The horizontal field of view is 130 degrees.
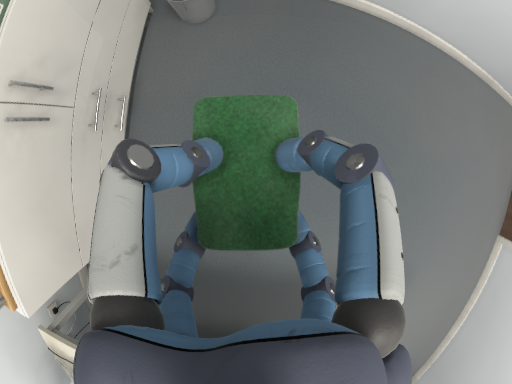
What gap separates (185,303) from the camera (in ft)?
0.354

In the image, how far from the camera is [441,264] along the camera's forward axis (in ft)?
4.385

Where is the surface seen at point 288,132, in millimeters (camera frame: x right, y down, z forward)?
(19, -35, 131)

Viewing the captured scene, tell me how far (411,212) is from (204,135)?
4.953ft

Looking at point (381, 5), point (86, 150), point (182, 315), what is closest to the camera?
point (182, 315)

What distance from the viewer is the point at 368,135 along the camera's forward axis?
1.102m

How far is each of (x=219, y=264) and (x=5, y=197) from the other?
111.2 centimetres

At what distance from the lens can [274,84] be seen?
3.401 feet

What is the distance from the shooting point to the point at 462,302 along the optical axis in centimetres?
149.7

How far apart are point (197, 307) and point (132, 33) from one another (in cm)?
164.9

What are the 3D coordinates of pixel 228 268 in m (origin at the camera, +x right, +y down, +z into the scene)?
(-0.161, 0.449, 1.268)

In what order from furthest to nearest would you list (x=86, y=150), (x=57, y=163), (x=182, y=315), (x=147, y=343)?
(x=86, y=150) → (x=57, y=163) → (x=182, y=315) → (x=147, y=343)

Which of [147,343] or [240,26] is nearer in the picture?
[147,343]

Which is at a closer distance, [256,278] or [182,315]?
[182,315]

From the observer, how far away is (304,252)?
0.136 meters

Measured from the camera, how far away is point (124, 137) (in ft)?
3.507

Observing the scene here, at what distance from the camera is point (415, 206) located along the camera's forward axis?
47.53 inches

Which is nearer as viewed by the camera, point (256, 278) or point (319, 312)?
point (319, 312)

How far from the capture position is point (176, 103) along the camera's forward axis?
1046 mm

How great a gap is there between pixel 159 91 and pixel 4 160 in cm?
84.7

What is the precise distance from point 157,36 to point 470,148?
86.86 inches

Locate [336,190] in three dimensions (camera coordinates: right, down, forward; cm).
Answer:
(43.6, -0.8, 117.1)

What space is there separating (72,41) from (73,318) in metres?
1.660
